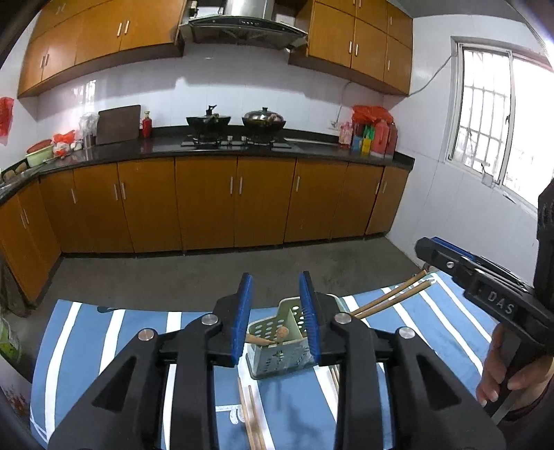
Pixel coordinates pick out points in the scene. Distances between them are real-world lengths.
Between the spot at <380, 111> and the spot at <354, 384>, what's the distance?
2.3 m
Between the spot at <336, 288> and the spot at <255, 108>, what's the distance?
1.5 m
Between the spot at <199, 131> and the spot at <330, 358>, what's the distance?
1.5 m
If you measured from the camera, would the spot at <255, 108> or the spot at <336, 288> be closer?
The spot at <336, 288>
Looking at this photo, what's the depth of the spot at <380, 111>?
1.7 m
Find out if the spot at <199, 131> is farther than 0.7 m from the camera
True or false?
True
